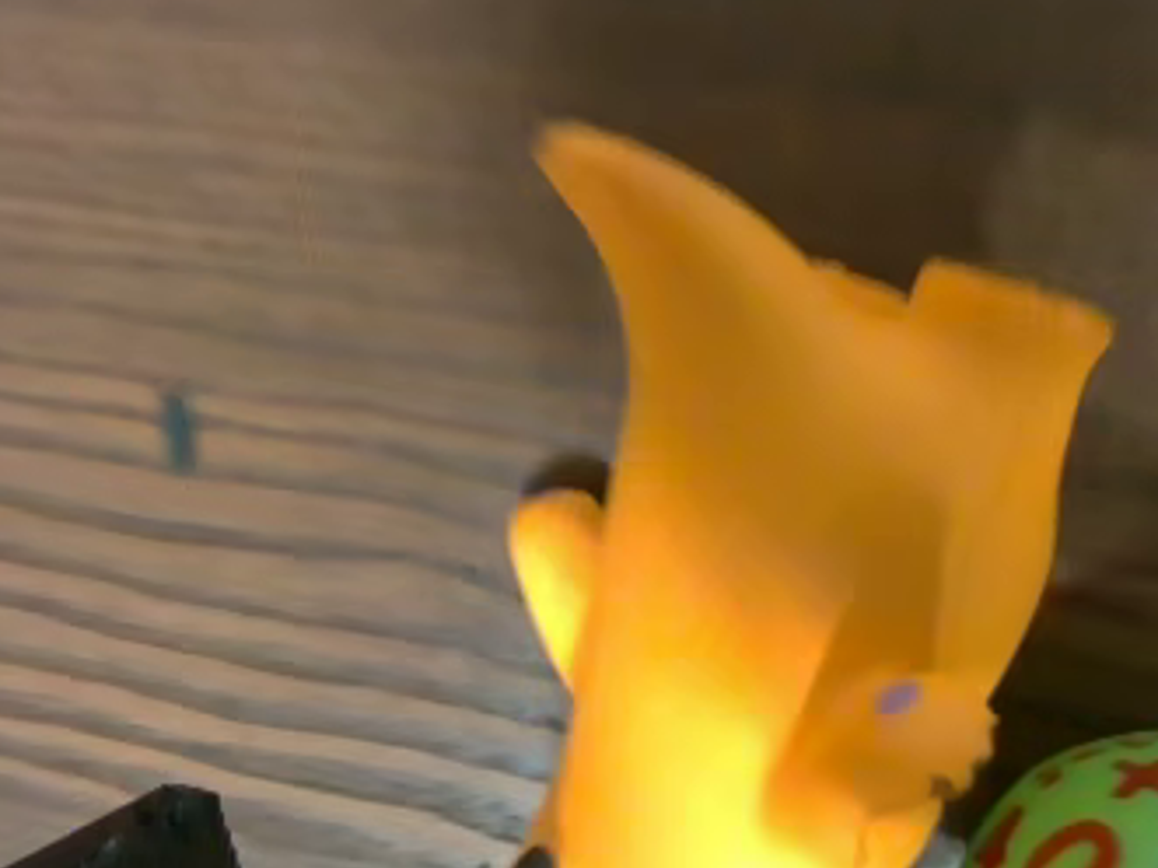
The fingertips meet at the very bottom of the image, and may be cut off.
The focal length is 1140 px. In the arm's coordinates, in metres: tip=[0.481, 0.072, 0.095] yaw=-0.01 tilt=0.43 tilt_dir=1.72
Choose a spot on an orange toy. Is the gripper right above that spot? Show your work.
Orange toy: pixel (785, 603)
Going straight down, the gripper lands at: (769, 716)
Error right in the picture ~ 0.002 m
Error up in the picture ~ 0.014 m
Picture right, in the arm's axes = (cos(yaw), sin(yaw)) = (cos(-0.01), sin(-0.01)) = (1.000, -0.010)
Picture up, in the arm's axes = (-sin(yaw), cos(yaw)) = (0.010, 1.000)
Move = error right * picture right + error up * picture up = 0.002 * (1.000, -0.010) + 0.014 * (0.010, 1.000) = (0.002, 0.014) m
Goal = tip + move = (0.481, 0.072) + (0.002, 0.014) = (0.483, 0.086) m
Length of the move = sqrt(0.002**2 + 0.014**2) = 0.014 m
Lined up (within 0.02 m)? 0.014 < 0.02, so yes
